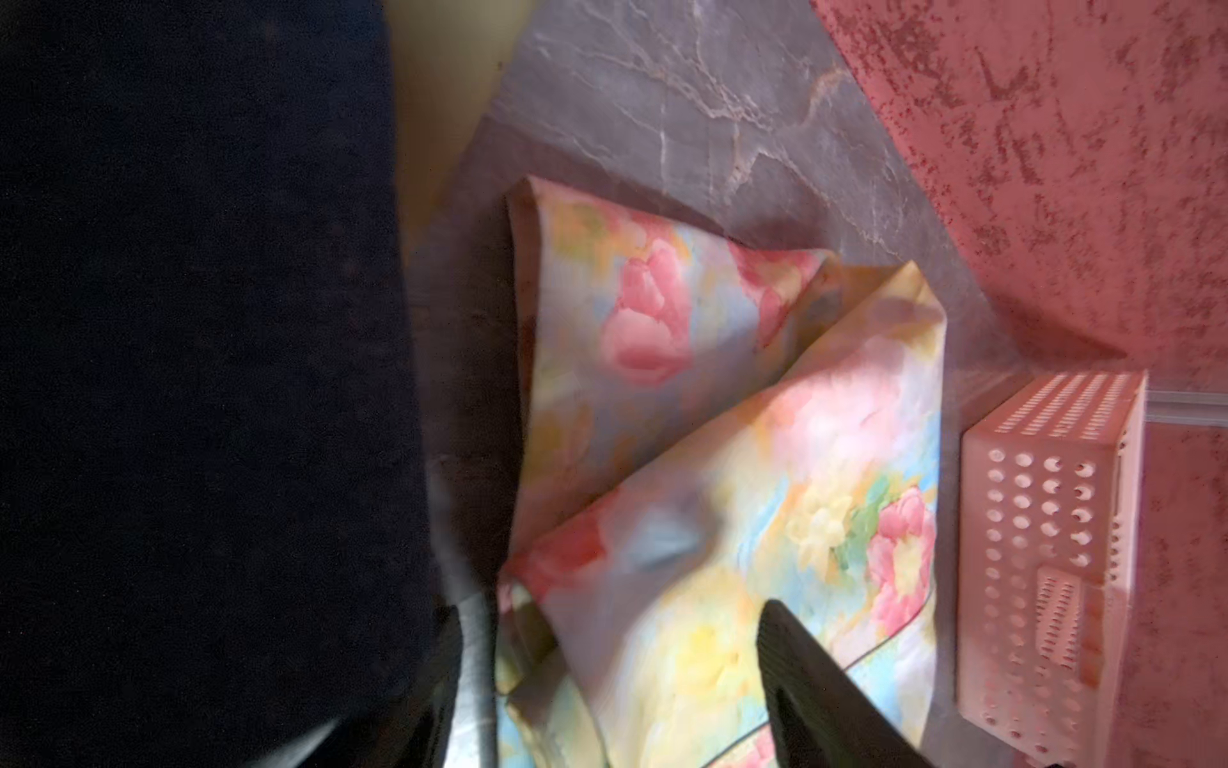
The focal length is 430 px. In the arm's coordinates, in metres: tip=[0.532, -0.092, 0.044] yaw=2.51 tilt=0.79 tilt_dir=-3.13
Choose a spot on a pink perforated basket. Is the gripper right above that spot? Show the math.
Pink perforated basket: pixel (1051, 465)
Going straight down, the gripper lands at: (609, 624)
Error right in the picture ≈ 0.367 m
Error up in the picture ≈ -0.013 m (measured in the arm's xy plane; from this camera angle, the point appears above the landing spot)
Picture right, in the arm's axes = (cos(yaw), sin(yaw)) = (cos(2.51), sin(2.51)) = (-0.807, 0.590)
Picture up, in the arm's axes = (-sin(yaw), cos(yaw)) = (-0.590, -0.807)
Move = error right × picture right + error up × picture up = 0.367 × (-0.807, 0.590) + (-0.013) × (-0.590, -0.807) = (-0.288, 0.227) m
Target = tip + move = (0.532, -0.092) + (-0.288, 0.227) = (0.244, 0.135) m
Distance to move = √((-0.288)² + 0.227²) = 0.367 m
Lined up (within 0.02 m)? 0.367 ≥ 0.02, so no
